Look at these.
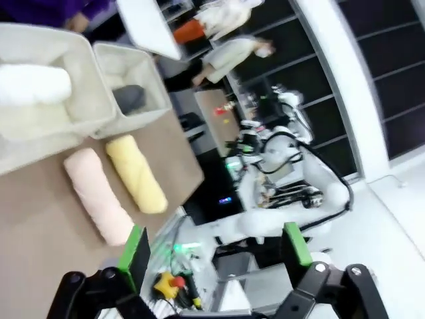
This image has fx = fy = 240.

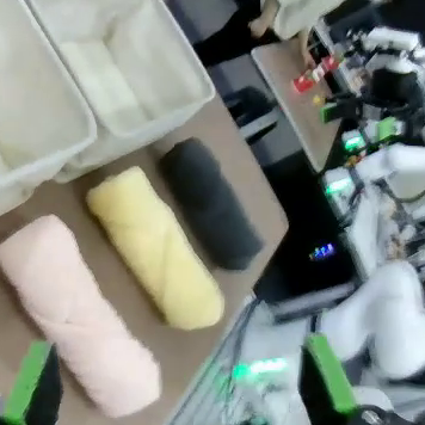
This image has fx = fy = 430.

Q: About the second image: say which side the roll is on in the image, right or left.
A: Left.
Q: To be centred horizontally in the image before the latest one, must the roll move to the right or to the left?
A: Right.
